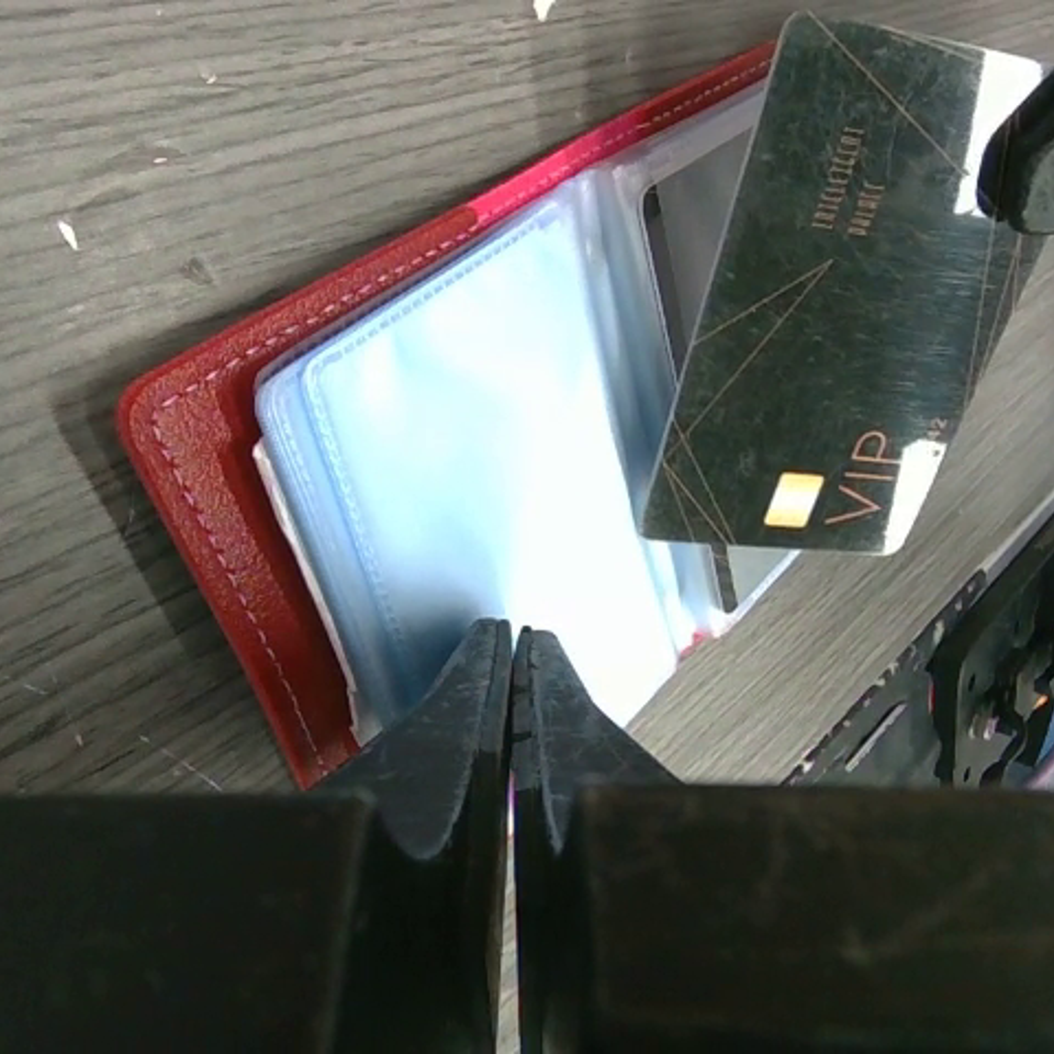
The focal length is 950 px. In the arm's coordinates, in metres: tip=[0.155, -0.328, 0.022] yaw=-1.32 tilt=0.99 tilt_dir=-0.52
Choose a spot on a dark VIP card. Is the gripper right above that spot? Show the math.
Dark VIP card: pixel (868, 275)
Where the gripper would land: (470, 634)
Gap right in the image ~ 0.048 m
Gap up in the image ~ 0.057 m
Image right, in the arm's axes = (cos(yaw), sin(yaw)) = (cos(-1.32), sin(-1.32)) = (0.248, -0.969)
Image up, in the arm's axes = (-sin(yaw), cos(yaw)) = (0.969, 0.248)
Move = gap right * image right + gap up * image up = 0.048 * (0.248, -0.969) + 0.057 * (0.969, 0.248) = (0.067, -0.032) m
Target = tip + move = (0.155, -0.328) + (0.067, -0.032) = (0.222, -0.360) m
Distance to move = sqrt(0.067**2 + (-0.032)**2) = 0.074 m
Lined up (within 0.02 m)? 0.074 >= 0.02, so no
